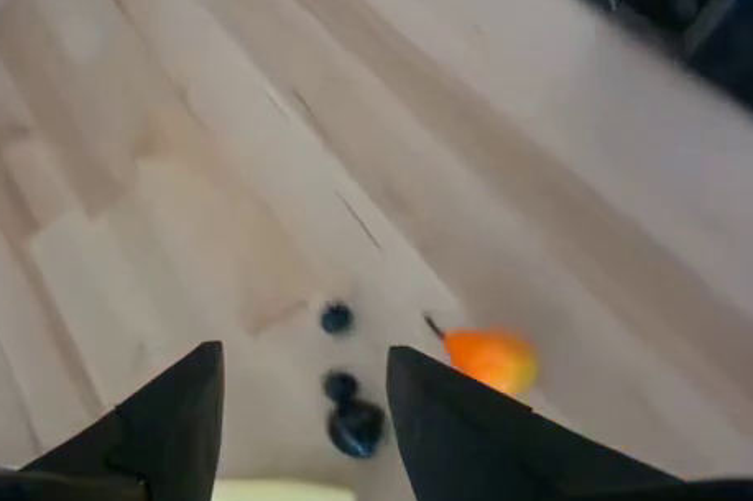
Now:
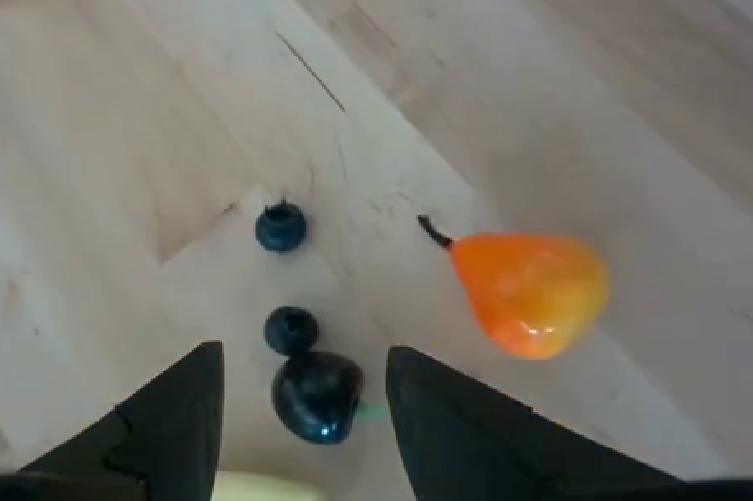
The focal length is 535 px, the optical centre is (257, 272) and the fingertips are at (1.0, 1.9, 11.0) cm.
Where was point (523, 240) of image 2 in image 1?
[487, 334]
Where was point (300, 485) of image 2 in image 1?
[340, 488]
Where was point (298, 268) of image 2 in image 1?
[345, 345]
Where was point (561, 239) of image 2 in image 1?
[509, 335]
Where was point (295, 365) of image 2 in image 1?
[341, 407]
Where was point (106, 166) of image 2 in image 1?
[215, 271]
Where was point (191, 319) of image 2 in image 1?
[270, 375]
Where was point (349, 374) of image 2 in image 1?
[377, 414]
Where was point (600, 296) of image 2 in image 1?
[532, 370]
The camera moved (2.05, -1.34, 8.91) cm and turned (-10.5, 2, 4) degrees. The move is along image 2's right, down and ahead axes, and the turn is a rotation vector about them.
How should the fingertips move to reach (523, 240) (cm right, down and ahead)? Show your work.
In image 1: (487, 334)
Lens distortion: small
With the camera's turn undone = (487, 334) rotated by (10.5, -2, -4) degrees = (465, 220)
Shift in x = 465 - 523 = -58 px
Pixels from centre = 465 - 257 = 208 px
Depth = (focal length × move right - pixels from centre × move ahead) / shift = (535 × 2.05 - 208 × 8.91) / (-58) = (1096.75 - 1853.28) / (-58) = -756.53 / (-58) = 13.0 cm
Right of the camera = (x - centre x) × depth / focal length = (523 - 257) × 13.0 / 535 = 6.5 cm
Down from the camera = (y - centre y) × depth / focal length = (240 - 272) × 13.0 / 535 = -0.8 cm
Offset = (right, down, depth) - fingertips = (6.5, -0.8, 13.0) - (1.0, 1.9, 11.0) = (5.5, -2.7, 2.0) cm
Between the fingers? no
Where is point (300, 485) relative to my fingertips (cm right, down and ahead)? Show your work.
In image 1: (340, 488)
Lens distortion: small
With the camera's turn undone = (340, 488) rotated by (10.5, -2, -4) degrees = (328, 375)
Shift in y = 375 - 485 = -110 px
Pixels from centre = 375 - 272 = 103 px
Depth = (focal length × move down - pixels from centre × move ahead) / shift = (535 × (-1.34) - 103 × 8.91) / (-110) = (-716.9 - 917.73) / (-110) = -1634.63 / (-110) = 14.9 cm
Right of the camera = (x - centre x) × depth / focal length = (300 - 257) × 14.9 / 535 = 1.2 cm
Down from the camera = (y - centre y) × depth / focal length = (485 - 272) × 14.9 / 535 = 5.9 cm
Offset = (right, down, depth) - fingertips = (1.2, 5.9, 14.9) - (1.0, 1.9, 11.0) = (0.2, 4.0, 3.9) cm
Between the fingers? no
